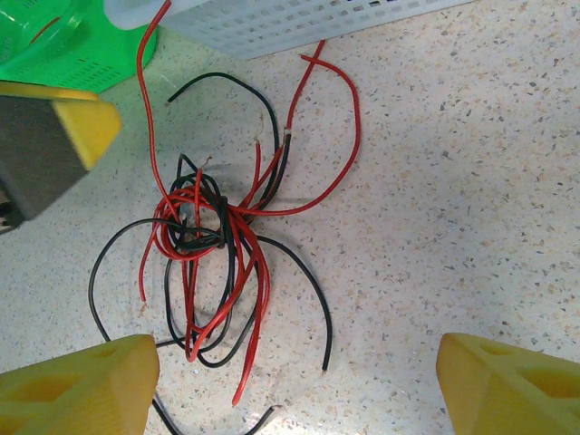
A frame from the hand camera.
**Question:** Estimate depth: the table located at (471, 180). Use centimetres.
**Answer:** The table located at (471, 180) sits about 20.3 cm away.

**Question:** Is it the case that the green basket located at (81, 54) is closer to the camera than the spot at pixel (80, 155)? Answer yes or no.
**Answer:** no

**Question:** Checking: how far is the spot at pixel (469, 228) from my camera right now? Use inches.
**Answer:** Depth: 7.8 in.

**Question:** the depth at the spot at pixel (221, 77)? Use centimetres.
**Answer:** Roughly 32.1 cm from the viewpoint.

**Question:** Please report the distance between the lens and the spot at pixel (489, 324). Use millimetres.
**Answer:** Somewhere near 184 mm.

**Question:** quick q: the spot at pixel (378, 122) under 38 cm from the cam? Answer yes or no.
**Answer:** yes

